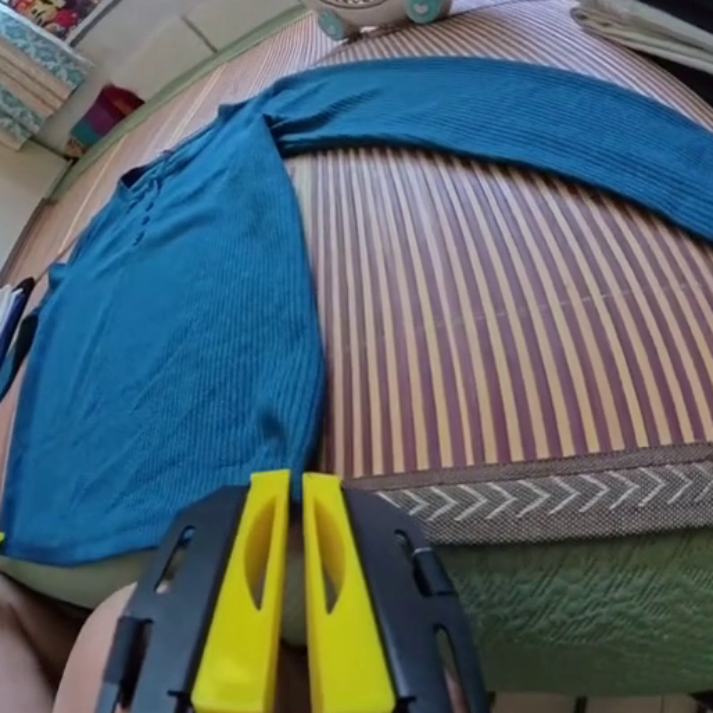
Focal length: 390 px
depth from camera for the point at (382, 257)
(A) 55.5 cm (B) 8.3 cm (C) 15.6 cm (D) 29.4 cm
D
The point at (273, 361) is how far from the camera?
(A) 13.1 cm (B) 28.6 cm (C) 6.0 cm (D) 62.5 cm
B
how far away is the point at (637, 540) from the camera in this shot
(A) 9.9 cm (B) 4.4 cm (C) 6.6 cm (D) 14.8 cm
D
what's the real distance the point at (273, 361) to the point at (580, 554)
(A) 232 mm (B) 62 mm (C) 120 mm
A
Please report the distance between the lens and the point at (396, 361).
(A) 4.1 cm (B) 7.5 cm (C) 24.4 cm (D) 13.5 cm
C
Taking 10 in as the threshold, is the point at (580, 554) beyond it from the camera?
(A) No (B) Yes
A
